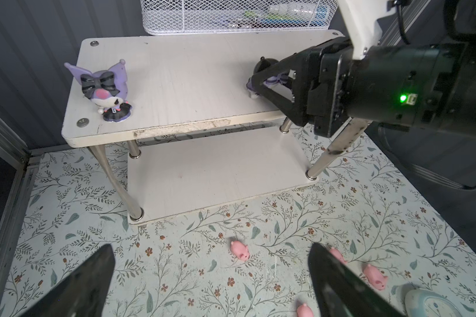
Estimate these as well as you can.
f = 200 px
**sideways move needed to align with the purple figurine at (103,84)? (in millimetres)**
left 96 millimetres

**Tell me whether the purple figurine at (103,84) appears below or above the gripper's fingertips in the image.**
above

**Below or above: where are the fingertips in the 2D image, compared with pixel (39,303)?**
above

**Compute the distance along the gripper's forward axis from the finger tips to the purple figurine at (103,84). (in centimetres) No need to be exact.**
12 centimetres

